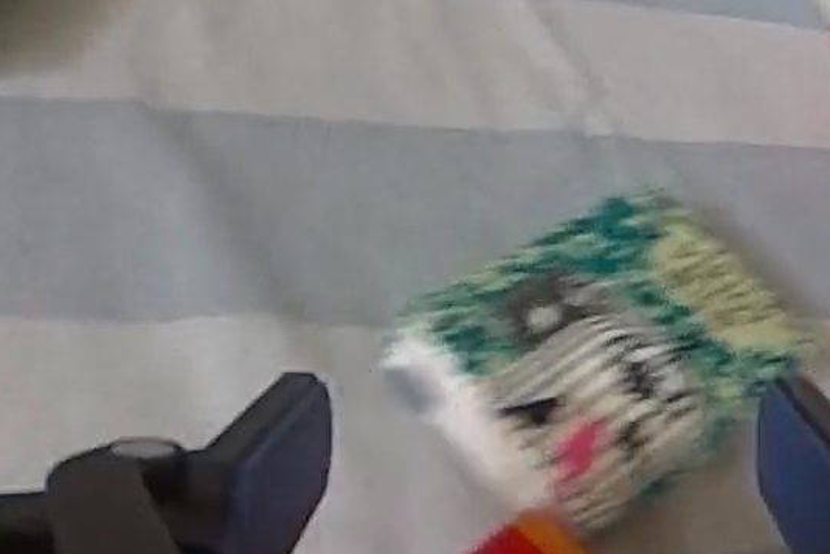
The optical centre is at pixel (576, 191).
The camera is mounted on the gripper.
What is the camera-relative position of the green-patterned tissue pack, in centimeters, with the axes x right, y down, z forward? (1.2, 4.2, 22.3)
